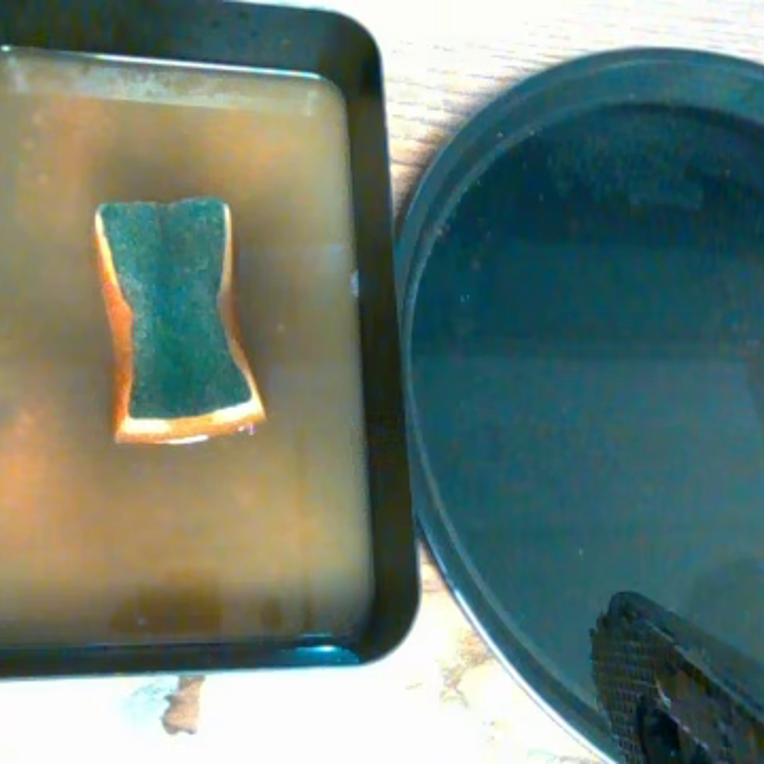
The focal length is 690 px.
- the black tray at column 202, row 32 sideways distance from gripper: left by 4.2 cm
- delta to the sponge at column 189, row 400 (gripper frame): left by 3.8 cm, down by 4.2 cm, forward by 15.0 cm
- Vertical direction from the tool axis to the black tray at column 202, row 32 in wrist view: up
